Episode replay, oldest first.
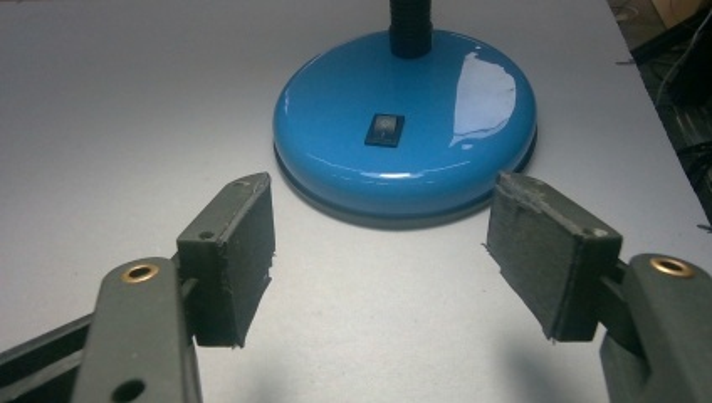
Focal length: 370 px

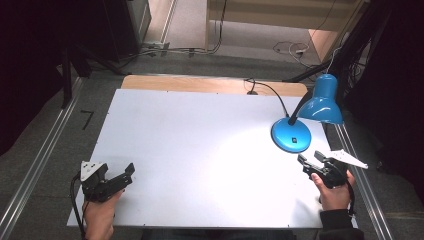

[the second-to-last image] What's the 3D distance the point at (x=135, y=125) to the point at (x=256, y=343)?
The distance is about 183 mm.
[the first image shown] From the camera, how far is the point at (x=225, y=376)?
The point at (x=225, y=376) sits about 134 mm away.
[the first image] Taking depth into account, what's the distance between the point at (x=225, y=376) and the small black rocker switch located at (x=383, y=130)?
Looks like 122 mm.
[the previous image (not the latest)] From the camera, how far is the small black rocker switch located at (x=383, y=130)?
The small black rocker switch located at (x=383, y=130) sits about 171 mm away.
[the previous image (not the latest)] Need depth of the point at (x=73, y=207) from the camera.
About 200 mm.
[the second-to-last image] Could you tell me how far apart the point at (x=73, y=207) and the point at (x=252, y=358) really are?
About 144 mm.
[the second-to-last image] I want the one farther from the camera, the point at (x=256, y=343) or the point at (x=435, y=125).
The point at (x=435, y=125) is deeper.
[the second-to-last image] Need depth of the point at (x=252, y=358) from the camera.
Roughly 138 mm from the viewpoint.
